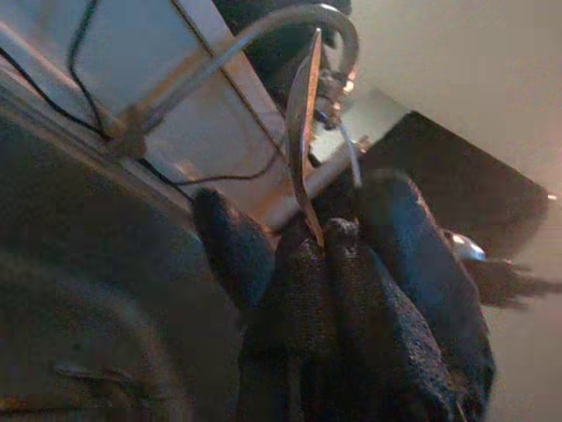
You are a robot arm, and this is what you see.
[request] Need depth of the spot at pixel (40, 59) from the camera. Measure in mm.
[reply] Roughly 401 millimetres.
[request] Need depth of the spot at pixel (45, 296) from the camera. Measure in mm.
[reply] Roughly 452 millimetres.
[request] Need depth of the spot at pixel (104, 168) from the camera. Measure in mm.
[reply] Roughly 447 millimetres.
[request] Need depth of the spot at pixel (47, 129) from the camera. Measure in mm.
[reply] Roughly 391 millimetres.
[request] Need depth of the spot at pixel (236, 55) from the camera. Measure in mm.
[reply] Roughly 474 millimetres.
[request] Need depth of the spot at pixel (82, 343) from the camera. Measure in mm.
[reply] Roughly 465 millimetres.
